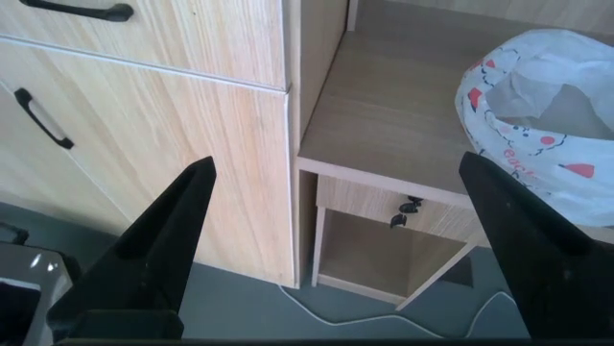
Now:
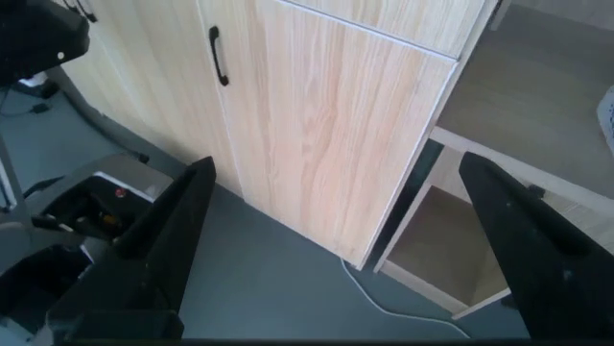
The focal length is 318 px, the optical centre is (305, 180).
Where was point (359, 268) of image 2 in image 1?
[296, 287]
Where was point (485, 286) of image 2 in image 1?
[416, 275]
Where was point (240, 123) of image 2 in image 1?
[110, 181]
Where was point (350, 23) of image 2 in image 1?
[162, 68]
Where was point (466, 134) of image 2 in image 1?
[331, 159]
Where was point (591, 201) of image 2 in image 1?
[463, 201]
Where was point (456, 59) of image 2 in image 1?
[284, 91]
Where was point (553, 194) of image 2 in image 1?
[429, 201]
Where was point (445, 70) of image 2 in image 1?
[279, 103]
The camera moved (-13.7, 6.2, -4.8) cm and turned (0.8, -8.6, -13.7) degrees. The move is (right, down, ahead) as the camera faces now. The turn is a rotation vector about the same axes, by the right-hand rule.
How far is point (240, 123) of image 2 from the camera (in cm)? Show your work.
In image 1: (110, 181)
Lens distortion: small
With the camera's turn undone = (110, 181) rotated by (-0.8, 8.6, 13.7) degrees = (175, 148)
Shift in x = 175 − 240 = -65 px
Pixels from centre = 175 − 305 = -130 px
Depth = (focal length × move right − pixels from centre × move ahead) / shift = (318 × (-13.7) − (-130) × (-4.8)) / (-65) = (-4356.6 − 624) / (-65) = -4980.6 / (-65) = 76.6 cm
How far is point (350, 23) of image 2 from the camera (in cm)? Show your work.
In image 1: (162, 68)
Lens distortion: small
With the camera's turn undone = (162, 68) rotated by (-0.8, 8.6, 13.7) degrees = (244, 55)
Shift in x = 244 − 350 = -106 px
Pixels from centre = 244 − 305 = -61 px
Depth = (focal length × move right − pixels from centre × move ahead) / shift = (318 × (-13.7) − (-61) × (-4.8)) / (-106) = (-4356.6 − 292.8) / (-106) = -4649.4 / (-106) = 43.9 cm
